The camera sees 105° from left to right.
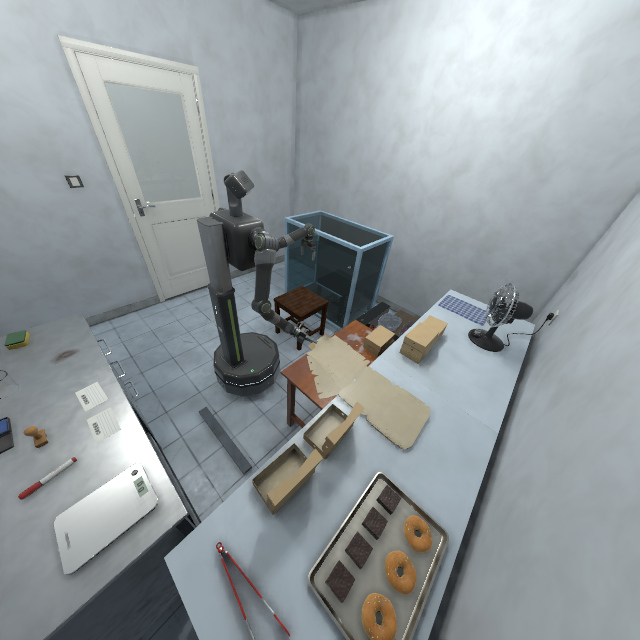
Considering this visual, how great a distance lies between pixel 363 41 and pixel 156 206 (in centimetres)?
241.2

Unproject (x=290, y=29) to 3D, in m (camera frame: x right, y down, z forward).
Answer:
(-0.299, -2.941, 2.468)

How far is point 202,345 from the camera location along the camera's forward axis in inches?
92.48

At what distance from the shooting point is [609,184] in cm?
157.8

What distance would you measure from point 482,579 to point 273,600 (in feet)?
1.797

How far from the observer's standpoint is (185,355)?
2235mm

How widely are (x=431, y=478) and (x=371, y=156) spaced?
2804 mm

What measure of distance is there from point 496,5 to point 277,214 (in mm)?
2603

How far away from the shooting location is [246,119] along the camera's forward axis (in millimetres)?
2568

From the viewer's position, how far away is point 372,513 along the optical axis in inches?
31.13

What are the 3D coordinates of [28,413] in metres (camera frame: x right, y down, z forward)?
(-1.108, 0.356, 0.927)

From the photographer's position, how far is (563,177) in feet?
5.573

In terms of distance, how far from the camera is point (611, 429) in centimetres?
52.9

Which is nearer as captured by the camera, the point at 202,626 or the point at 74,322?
the point at 202,626

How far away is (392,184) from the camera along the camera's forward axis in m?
2.500

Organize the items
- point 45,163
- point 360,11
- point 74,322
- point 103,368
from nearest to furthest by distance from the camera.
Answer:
point 103,368 < point 74,322 < point 45,163 < point 360,11

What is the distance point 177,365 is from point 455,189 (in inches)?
114.06

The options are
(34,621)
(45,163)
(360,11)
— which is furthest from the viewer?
(360,11)

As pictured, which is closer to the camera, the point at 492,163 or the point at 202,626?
the point at 202,626

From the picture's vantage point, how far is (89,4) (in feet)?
5.178

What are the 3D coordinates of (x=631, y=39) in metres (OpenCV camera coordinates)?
(1.701, -1.532, 1.332)

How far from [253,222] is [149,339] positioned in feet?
5.909

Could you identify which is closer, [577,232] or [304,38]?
[577,232]
